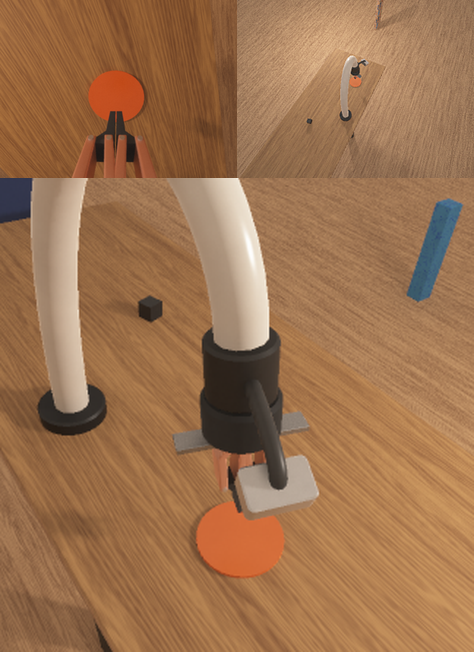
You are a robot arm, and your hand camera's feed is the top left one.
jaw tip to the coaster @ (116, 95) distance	6.5 cm
